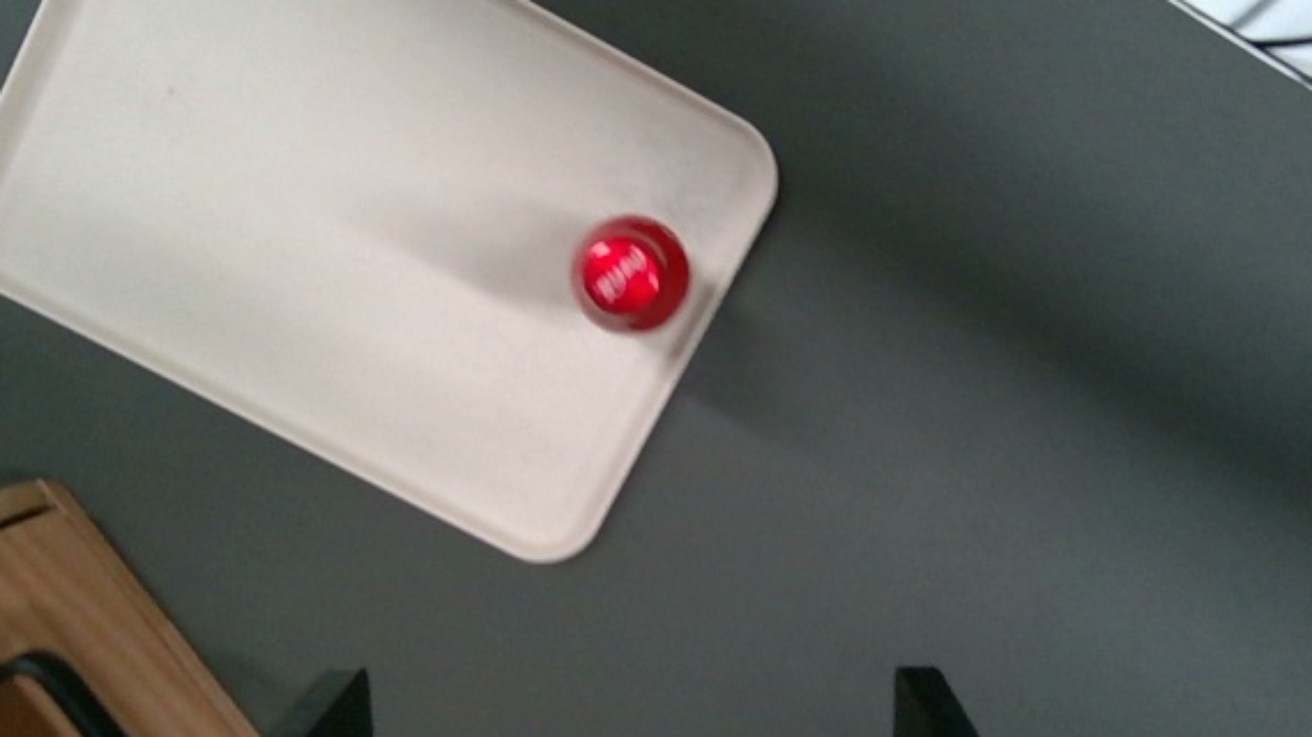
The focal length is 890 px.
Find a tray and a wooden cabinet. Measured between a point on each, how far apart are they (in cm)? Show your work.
Tray: pixel (279, 176), depth ≈ 47.2 cm
Wooden cabinet: pixel (72, 680), depth ≈ 37.7 cm
Difference in the image plane ≈ 24.3 cm
Depth difference = 47.2 - 37.7 = 9.5 cm
Distance = √(difference in the image plane² + depth difference²) = √(24.3² + 9.5²) = 26.1 cm
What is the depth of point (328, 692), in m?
0.128
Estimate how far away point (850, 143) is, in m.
0.484
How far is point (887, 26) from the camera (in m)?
0.478
